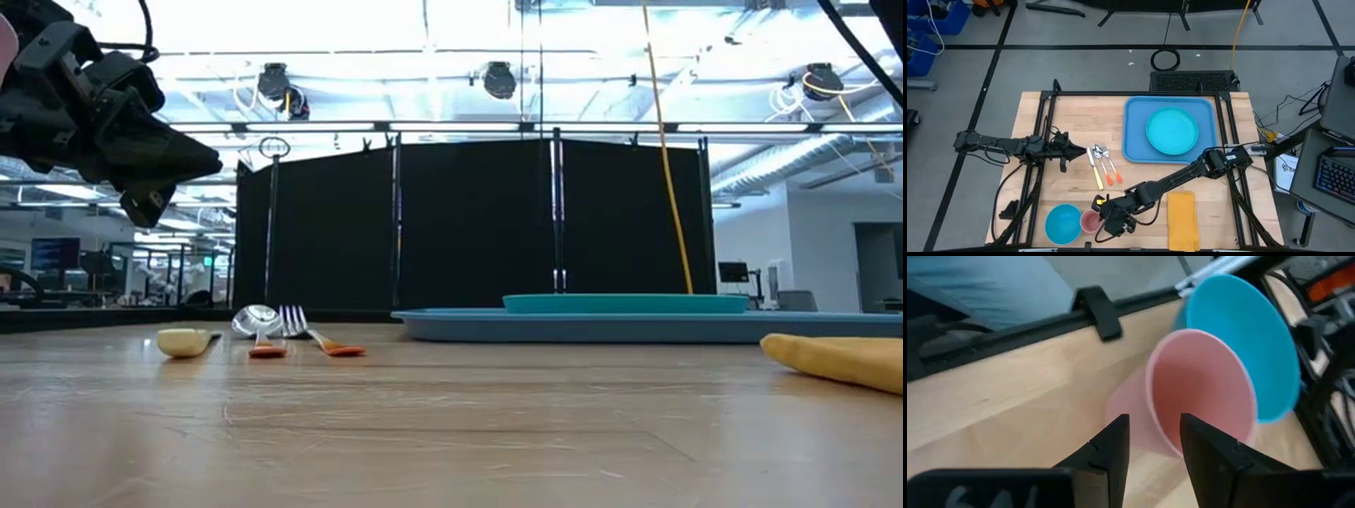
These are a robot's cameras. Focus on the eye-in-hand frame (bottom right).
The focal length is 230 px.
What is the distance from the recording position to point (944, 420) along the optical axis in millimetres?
154

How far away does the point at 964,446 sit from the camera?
0.509ft

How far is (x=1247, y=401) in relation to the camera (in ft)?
0.49

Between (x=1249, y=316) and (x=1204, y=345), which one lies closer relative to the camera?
(x=1204, y=345)

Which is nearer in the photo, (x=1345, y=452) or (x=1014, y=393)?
(x=1014, y=393)

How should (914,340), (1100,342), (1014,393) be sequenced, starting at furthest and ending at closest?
(1100,342)
(1014,393)
(914,340)

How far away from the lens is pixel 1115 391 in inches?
8.33

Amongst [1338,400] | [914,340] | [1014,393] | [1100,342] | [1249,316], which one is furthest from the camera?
[1338,400]

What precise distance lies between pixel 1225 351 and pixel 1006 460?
0.17 m

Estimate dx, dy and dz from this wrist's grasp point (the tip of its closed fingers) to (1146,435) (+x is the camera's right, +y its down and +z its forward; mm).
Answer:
(-2, 11, 19)

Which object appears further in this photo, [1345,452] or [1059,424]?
[1345,452]

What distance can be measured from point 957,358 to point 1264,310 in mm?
297

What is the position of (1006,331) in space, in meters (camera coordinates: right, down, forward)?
(-0.104, -0.043, 0.187)

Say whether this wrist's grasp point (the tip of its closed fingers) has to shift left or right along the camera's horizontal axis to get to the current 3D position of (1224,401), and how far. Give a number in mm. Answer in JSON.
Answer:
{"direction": "right", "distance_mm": 55}

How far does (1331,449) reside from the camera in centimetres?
32.3

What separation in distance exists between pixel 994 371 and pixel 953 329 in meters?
0.04

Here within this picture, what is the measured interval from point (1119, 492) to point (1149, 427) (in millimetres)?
47

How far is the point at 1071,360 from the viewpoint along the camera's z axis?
203 millimetres

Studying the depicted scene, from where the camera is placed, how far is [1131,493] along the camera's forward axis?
7.83 inches

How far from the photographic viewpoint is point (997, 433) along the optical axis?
165mm

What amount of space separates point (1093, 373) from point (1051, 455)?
0.08 metres

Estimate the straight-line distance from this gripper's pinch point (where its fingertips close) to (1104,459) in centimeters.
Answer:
4.9

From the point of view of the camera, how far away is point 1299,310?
381mm

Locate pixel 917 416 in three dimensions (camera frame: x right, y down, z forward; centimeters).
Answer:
(-14.1, 2.2, 14.8)

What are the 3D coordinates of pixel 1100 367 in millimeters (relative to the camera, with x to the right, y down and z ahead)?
(-29, -14, 214)

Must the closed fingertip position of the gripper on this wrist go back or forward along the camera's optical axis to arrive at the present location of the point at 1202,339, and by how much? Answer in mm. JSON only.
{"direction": "forward", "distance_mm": 39}
